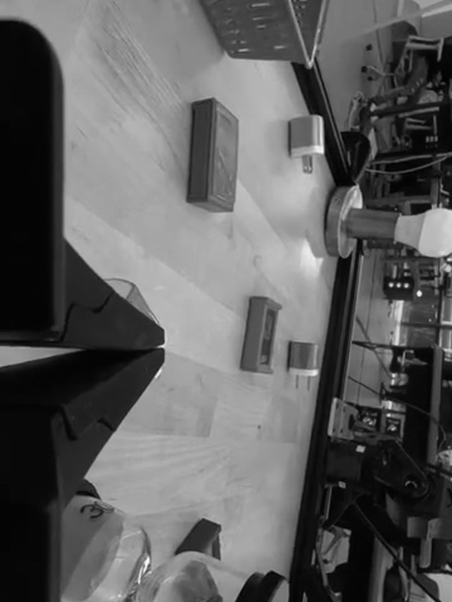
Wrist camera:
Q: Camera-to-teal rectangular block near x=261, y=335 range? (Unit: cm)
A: 32.4cm
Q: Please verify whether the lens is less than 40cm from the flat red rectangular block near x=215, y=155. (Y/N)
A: Y
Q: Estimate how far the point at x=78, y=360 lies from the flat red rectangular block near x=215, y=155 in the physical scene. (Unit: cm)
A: 18.5cm
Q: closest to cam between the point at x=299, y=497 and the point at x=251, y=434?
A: the point at x=251, y=434
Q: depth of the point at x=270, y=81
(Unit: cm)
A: 34.3cm
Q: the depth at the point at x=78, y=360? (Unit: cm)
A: 8.7cm
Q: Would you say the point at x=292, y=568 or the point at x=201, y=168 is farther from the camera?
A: the point at x=292, y=568
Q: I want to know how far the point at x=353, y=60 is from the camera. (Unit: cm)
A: 356.6cm
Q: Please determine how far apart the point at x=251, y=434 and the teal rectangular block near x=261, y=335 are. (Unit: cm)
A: 9.5cm
